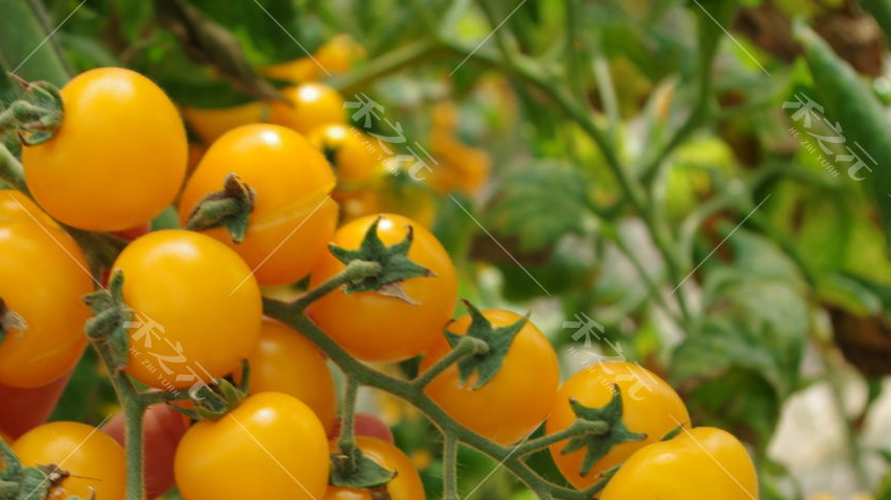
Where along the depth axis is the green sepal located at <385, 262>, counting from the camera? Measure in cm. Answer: Maybe 20.3 centimeters.
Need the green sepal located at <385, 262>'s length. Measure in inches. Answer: 0.7 inches or so.
